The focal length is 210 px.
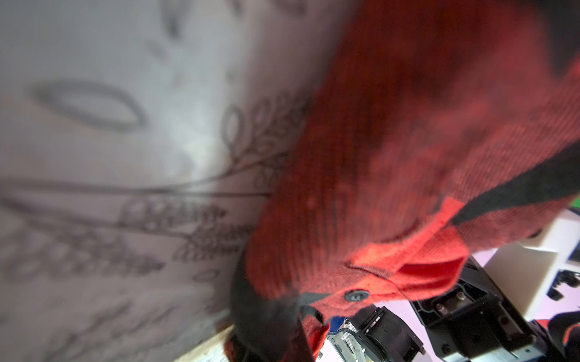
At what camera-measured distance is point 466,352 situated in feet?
0.553

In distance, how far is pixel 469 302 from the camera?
0.179m

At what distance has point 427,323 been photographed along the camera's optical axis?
19.1cm

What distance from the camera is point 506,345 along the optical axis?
0.535 feet

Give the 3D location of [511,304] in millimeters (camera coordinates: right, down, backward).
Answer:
(177, 92, -170)

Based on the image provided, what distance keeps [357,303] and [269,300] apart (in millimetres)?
79

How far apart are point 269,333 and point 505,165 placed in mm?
76

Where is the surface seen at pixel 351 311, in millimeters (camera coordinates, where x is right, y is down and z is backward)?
(35, 72, -120)

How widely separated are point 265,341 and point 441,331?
0.201 meters

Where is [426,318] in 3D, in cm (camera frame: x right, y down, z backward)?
(12.6, 12.0, -19.4)

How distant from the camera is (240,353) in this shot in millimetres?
78

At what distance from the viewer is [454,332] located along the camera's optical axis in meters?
0.178

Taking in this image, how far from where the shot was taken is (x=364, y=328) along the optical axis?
0.411m

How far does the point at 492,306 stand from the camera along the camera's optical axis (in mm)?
176

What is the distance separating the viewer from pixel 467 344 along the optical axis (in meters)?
0.170
